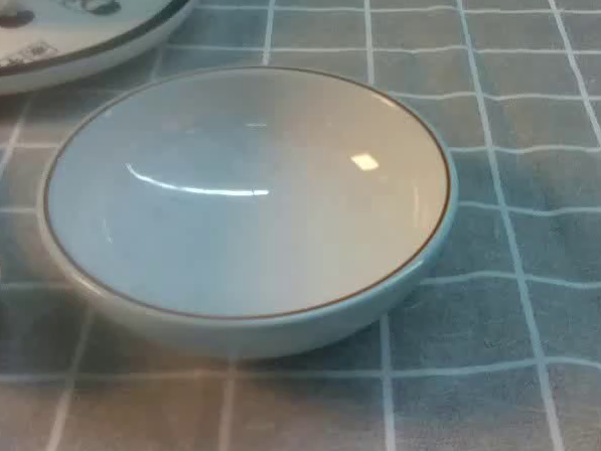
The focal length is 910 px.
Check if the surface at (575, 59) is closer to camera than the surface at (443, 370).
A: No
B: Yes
A
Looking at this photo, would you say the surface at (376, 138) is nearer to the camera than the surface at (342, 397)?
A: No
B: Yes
A
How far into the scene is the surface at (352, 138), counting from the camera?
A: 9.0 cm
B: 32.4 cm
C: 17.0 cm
B
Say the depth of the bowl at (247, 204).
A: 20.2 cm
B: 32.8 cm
B
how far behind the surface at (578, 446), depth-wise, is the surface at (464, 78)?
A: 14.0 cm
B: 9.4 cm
A
